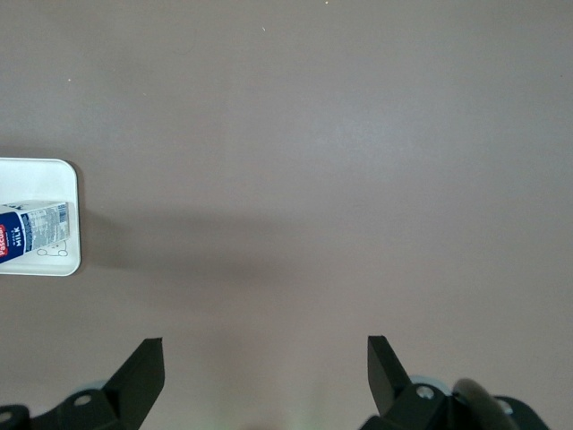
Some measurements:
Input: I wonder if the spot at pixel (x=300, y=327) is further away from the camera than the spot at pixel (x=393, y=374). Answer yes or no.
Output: yes
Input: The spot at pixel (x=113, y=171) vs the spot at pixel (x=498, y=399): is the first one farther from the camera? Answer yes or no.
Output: yes
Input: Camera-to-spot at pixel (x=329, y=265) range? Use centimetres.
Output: The camera is separated from the spot at pixel (x=329, y=265) by 64.5 cm.
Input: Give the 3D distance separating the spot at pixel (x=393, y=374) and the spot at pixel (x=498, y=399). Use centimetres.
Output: The real-world distance between the spot at pixel (x=393, y=374) and the spot at pixel (x=498, y=399) is approximately 3.2 cm.
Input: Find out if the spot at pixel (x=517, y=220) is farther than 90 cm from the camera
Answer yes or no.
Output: no
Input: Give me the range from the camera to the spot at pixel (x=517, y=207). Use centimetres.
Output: Seen from the camera, the spot at pixel (x=517, y=207) lies at a depth of 61.7 cm.
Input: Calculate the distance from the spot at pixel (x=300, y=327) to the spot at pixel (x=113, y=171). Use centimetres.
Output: Straight-line distance, the spot at pixel (x=300, y=327) to the spot at pixel (x=113, y=171): 45.6 cm.
